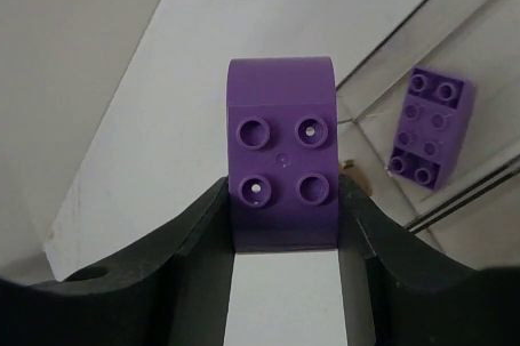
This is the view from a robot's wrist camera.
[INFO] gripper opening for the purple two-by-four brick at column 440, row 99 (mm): 35
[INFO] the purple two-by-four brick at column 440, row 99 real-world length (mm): 60
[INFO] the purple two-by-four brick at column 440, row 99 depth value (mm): 240
